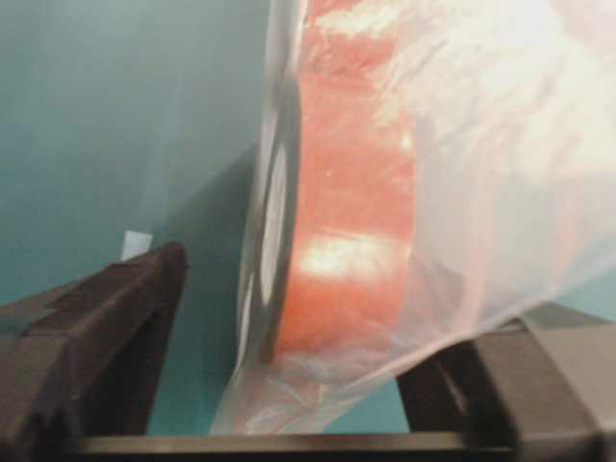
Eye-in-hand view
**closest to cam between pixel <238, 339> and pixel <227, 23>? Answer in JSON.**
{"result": "pixel <238, 339>"}

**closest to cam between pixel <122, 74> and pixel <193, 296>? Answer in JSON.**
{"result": "pixel <193, 296>"}

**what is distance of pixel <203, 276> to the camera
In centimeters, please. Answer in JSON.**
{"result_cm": 19.9}

